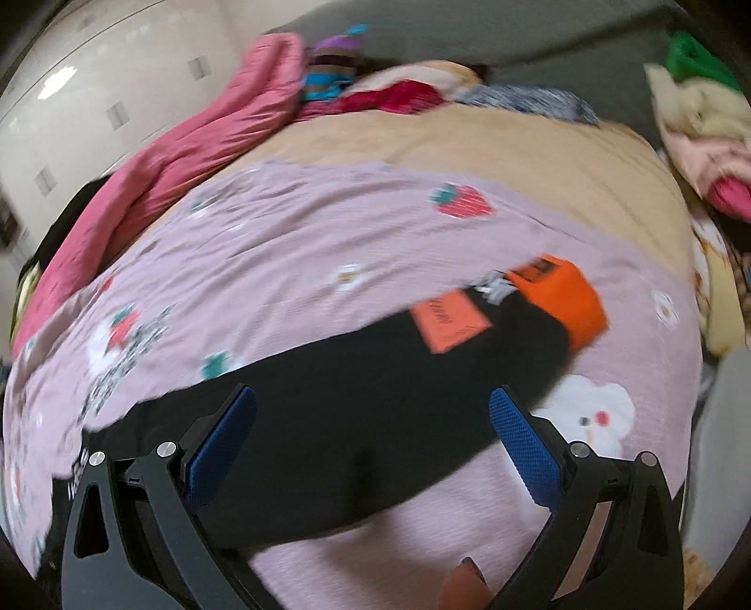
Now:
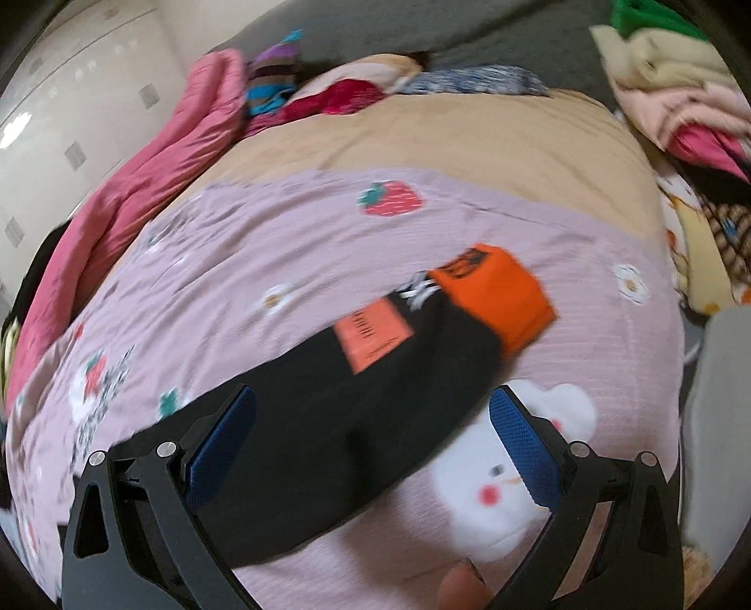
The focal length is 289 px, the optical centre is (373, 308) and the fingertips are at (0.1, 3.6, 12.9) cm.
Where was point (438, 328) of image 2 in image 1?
[514, 323]
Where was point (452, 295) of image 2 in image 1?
[526, 297]
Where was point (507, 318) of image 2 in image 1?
[572, 322]
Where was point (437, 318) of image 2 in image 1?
[513, 314]
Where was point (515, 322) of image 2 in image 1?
[578, 326]
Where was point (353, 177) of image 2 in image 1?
[423, 175]
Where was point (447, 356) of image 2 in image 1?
[522, 347]
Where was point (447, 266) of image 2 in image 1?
[519, 271]
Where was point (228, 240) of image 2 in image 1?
[293, 215]
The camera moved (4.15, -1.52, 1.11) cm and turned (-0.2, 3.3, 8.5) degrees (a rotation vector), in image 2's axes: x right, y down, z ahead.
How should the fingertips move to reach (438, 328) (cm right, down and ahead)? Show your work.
Match in image 1: (514, 323)
Lens distortion: too large to triangulate
Depth by eye ≈ 15.8 cm
Right of the camera = (x - centre x) * depth / focal length = (438 - 373) * 15.8 / 289 = 3.6 cm
Down from the camera = (y - centre y) * depth / focal length = (328 - 308) * 15.8 / 289 = 1.1 cm
Offset = (right, down, depth) - fingertips = (3.6, 1.1, 15.8) - (0.1, 3.6, 12.9) = (3.5, -2.5, 2.9) cm
Would the fingertips close on that exact spot? no
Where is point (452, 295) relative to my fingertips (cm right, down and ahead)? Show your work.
Match in image 1: (526, 297)
Lens distortion: too large to triangulate
Depth by eye ≈ 16.4 cm
Right of the camera = (x - centre x) * depth / focal length = (452 - 373) * 16.4 / 289 = 4.5 cm
Down from the camera = (y - centre y) * depth / focal length = (295 - 308) * 16.4 / 289 = -0.7 cm
Offset = (right, down, depth) - fingertips = (4.5, -0.7, 16.4) - (0.1, 3.6, 12.9) = (4.4, -4.3, 3.5) cm
Would the fingertips close on that exact spot? no
